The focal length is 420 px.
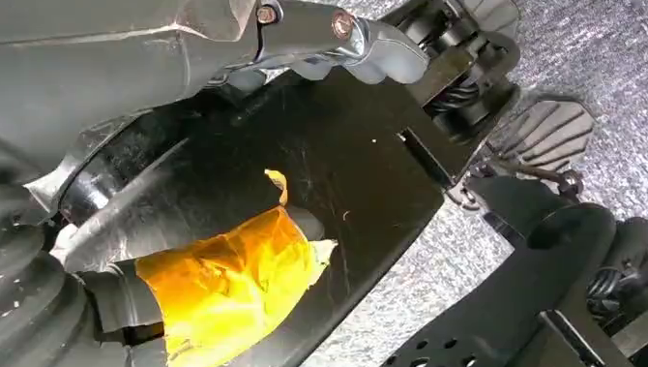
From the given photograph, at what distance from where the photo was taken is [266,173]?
0.408 feet

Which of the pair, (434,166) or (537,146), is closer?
(434,166)

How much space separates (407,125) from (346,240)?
46 millimetres

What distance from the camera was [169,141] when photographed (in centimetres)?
12.2

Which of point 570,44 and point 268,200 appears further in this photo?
point 570,44

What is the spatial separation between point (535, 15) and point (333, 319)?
30.7 centimetres

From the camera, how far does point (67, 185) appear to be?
125 millimetres

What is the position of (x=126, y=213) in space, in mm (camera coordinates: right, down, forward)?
(-55, 8, 116)

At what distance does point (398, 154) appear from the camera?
0.457 ft

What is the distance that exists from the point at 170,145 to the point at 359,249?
0.064 m

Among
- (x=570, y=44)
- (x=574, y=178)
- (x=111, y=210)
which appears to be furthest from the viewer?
(x=570, y=44)

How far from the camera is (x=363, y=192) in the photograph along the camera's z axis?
5.21 inches

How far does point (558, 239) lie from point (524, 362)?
0.067 m

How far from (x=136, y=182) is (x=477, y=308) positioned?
0.467 feet

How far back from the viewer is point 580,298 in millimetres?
150

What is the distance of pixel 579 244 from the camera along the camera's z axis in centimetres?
17.0

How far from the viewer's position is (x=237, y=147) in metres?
0.124

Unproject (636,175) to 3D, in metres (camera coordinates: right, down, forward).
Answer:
(0.239, -0.006, 0.324)

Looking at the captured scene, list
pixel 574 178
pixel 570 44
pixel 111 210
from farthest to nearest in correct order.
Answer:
pixel 570 44 > pixel 574 178 > pixel 111 210

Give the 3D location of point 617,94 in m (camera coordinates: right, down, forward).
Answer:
(0.218, -0.066, 0.315)

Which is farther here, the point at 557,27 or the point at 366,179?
the point at 557,27

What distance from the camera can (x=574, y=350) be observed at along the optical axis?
5.63 inches

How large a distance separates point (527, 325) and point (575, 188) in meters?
0.108
